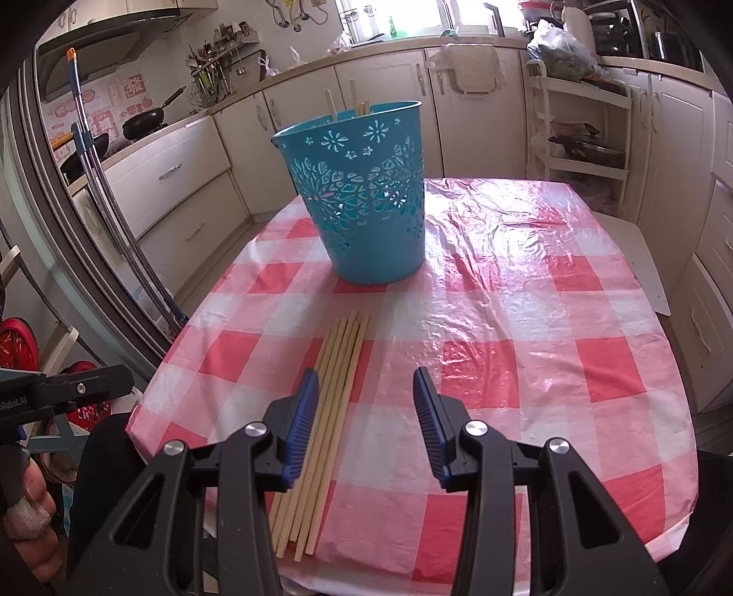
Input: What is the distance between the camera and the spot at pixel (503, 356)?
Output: 185 millimeters.
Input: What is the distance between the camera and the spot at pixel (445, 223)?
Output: 330 millimeters.
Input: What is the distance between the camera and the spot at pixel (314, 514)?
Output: 129 millimeters.
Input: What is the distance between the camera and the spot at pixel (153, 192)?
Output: 861 millimeters.
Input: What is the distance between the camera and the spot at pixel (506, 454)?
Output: 65 millimeters.
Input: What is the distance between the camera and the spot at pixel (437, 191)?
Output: 397 millimeters.
